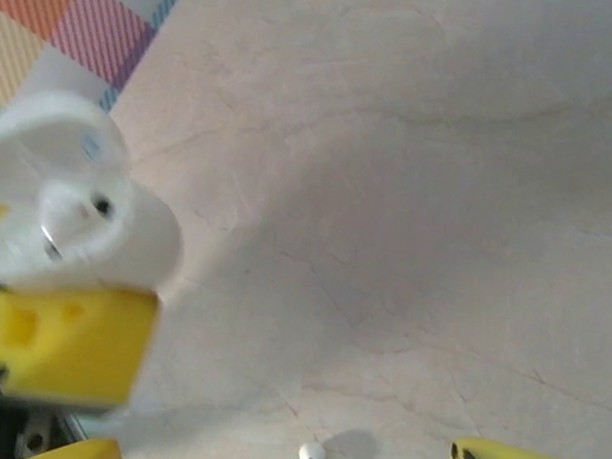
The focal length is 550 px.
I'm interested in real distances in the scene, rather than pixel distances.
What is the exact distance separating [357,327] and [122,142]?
0.818ft

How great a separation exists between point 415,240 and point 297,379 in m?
0.117

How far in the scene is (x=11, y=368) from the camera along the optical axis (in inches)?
4.81

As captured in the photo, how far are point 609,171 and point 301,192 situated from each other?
0.198m

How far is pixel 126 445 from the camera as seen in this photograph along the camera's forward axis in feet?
1.365

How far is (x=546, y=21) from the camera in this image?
1.138ft

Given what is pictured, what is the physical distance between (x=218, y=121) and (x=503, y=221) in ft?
0.916

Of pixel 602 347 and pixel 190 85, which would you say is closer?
pixel 602 347

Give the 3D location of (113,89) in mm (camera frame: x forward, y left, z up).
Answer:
(676, 240, 174)

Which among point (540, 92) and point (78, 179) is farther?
point (540, 92)

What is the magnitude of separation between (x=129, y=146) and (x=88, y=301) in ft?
1.565

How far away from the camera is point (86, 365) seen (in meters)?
0.128

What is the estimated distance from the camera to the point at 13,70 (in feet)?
1.949

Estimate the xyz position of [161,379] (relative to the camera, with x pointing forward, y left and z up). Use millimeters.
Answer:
(421, 114, -119)

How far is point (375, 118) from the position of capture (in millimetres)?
395

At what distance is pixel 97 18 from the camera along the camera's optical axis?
2.066 ft

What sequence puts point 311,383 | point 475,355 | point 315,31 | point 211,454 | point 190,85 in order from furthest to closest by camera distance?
point 190,85
point 315,31
point 211,454
point 311,383
point 475,355

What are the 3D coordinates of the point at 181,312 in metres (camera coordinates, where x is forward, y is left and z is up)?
(0.435, 0.101, -0.068)

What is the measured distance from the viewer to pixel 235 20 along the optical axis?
1.768ft

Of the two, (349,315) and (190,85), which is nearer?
(349,315)

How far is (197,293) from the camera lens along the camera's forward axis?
0.433 meters

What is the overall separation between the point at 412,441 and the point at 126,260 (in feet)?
0.765

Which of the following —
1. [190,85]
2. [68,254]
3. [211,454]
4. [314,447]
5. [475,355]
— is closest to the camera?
[68,254]
